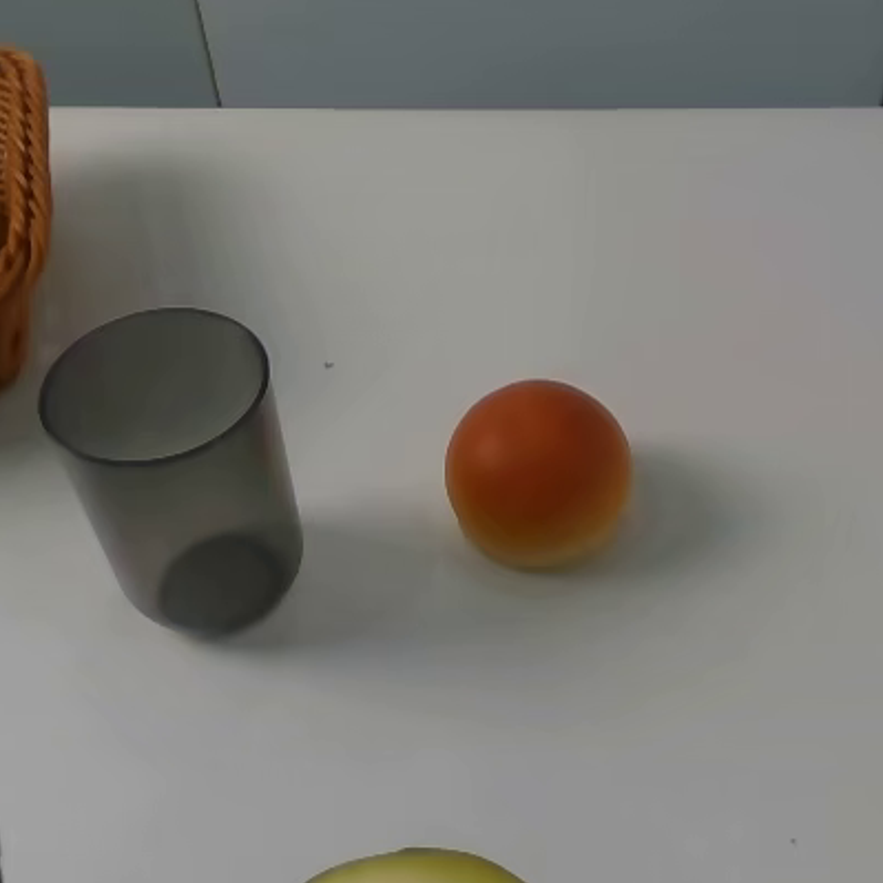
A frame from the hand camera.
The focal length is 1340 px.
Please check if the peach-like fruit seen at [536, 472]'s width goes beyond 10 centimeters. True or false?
False
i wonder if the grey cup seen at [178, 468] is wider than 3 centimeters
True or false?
True
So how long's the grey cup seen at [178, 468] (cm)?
Around 11.0 centimeters
